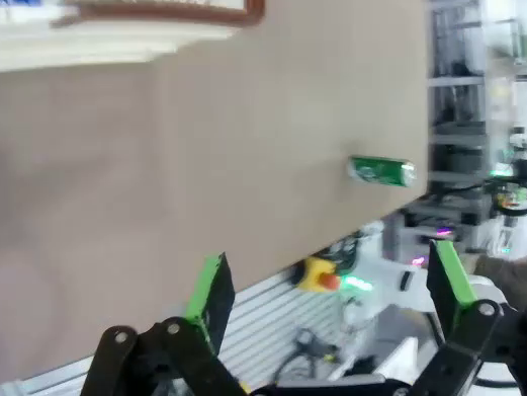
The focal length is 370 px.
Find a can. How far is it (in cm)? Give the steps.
Location: (380, 170)
Endpoints: (348, 166), (416, 176)
Span in the image = sqrt((416 - 348)**2 + (176 - 166)**2) = 69 px
Actual span ~ 13.6 cm
Depth = focal length * actual span / span in the image = 370 * 13.6 / 69 = 72.9 cm
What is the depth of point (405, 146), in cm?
91.4
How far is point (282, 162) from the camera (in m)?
0.59
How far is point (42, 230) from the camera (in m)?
0.32
